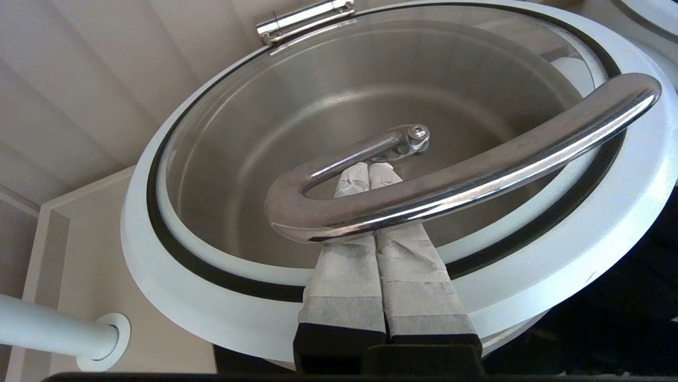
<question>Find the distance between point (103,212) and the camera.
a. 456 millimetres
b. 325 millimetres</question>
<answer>a. 456 millimetres</answer>
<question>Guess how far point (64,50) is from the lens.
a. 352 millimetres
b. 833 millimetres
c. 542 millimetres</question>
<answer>a. 352 millimetres</answer>
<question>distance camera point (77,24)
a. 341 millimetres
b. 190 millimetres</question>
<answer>a. 341 millimetres</answer>
